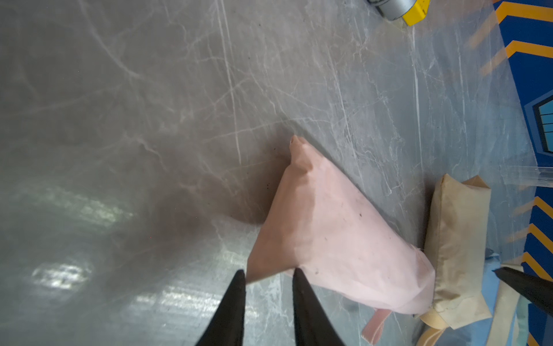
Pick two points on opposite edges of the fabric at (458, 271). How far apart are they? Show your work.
True size: about 15.6 cm
Edges: (455, 328), (463, 182)
Apparent size = sqrt((463 - 455)^2 + (328 - 182)^2) = 146 px
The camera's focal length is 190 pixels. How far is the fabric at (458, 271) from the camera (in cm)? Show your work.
Depth = focal length * true size / apparent size = 190 * 15.6 / 146 = 20.3 cm
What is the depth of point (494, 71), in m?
0.331
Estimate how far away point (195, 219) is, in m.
0.112
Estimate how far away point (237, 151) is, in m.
0.121
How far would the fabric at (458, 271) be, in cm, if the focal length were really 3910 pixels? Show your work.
Depth = focal length * true size / apparent size = 3910 * 15.6 / 146 = 417.8 cm
